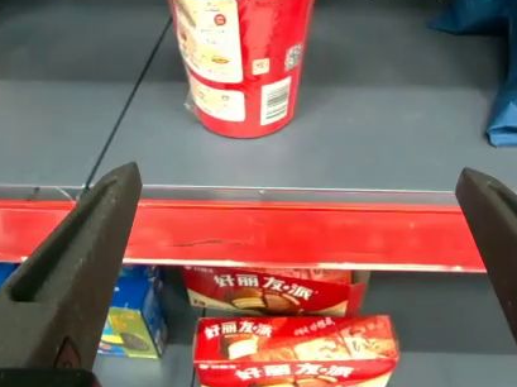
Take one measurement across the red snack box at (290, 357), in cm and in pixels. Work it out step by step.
Physical span: about 23.1 cm
Edges: (195, 359), (398, 355)
Apparent span = sqrt((398 - 195)^2 + (359 - 355)^2) = 203 px
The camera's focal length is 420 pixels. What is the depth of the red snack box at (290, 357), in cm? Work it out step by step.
Distance = focal length * physical span / apparent span = 420 * 23.1 / 203 = 47.8 cm
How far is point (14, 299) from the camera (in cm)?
7.6
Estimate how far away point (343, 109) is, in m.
0.302
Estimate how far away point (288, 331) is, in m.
0.479
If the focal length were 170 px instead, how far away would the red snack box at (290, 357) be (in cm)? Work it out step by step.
Distance = focal length * physical span / apparent span = 170 * 23.1 / 203 = 19.3 cm
